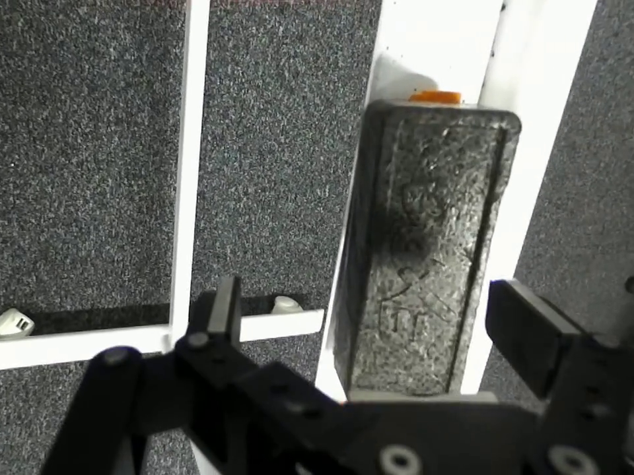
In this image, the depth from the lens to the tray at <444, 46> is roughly 19.7 centimetres.
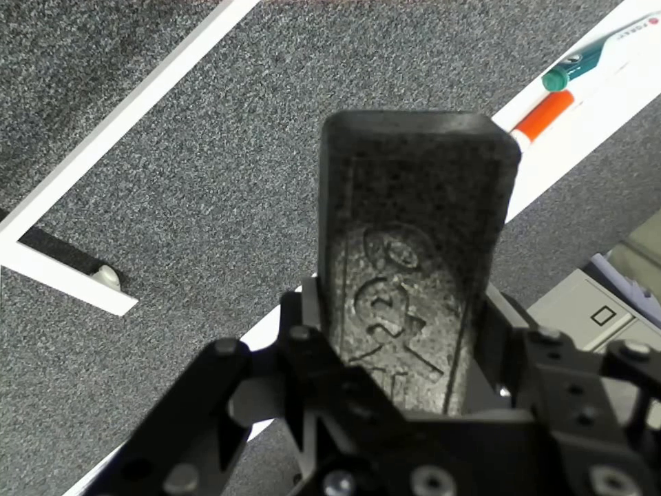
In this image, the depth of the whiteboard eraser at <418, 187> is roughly 13.1 centimetres.
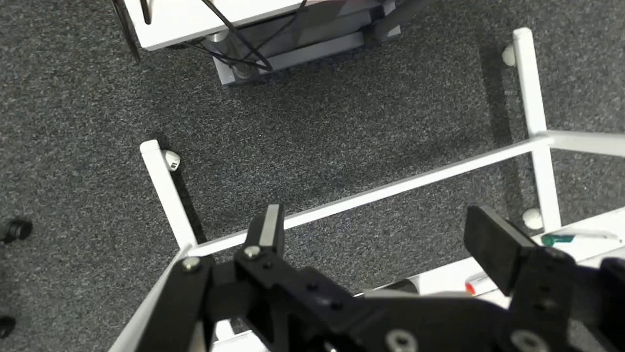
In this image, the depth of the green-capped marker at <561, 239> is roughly 46.8 centimetres.
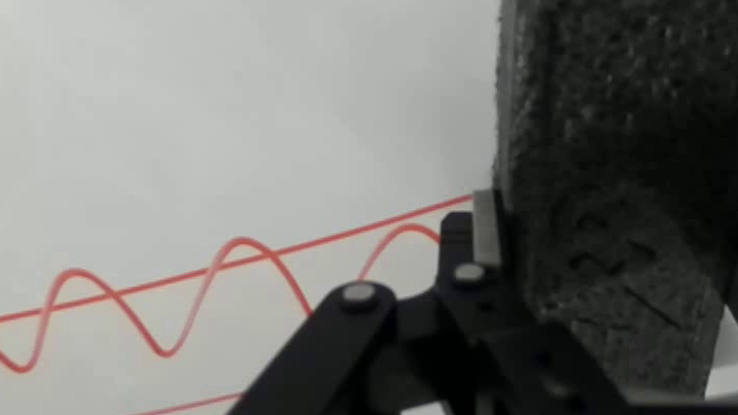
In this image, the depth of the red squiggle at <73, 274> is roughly 20.7 centimetres.
